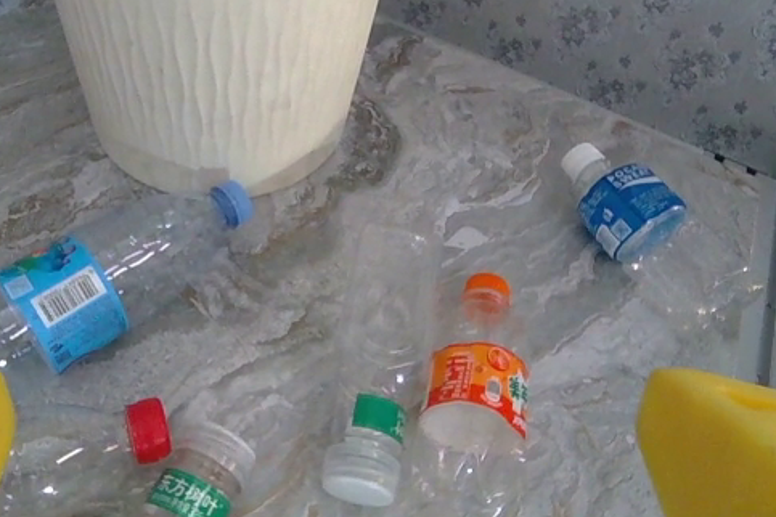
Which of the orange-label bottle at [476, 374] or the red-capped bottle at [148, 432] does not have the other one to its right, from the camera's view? the orange-label bottle
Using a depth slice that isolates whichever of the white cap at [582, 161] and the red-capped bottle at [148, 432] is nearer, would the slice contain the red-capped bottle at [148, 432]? yes
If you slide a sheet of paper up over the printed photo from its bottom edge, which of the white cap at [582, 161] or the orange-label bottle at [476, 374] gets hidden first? the orange-label bottle
